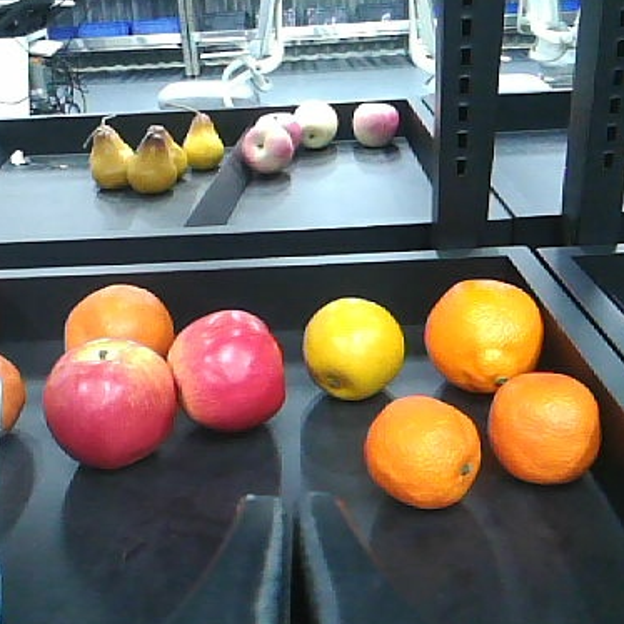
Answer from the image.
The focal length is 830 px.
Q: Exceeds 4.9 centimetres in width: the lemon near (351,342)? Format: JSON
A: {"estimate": true}
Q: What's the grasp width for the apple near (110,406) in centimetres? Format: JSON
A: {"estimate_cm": 9.4}
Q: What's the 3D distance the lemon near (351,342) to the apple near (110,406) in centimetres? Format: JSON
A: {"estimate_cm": 19.3}
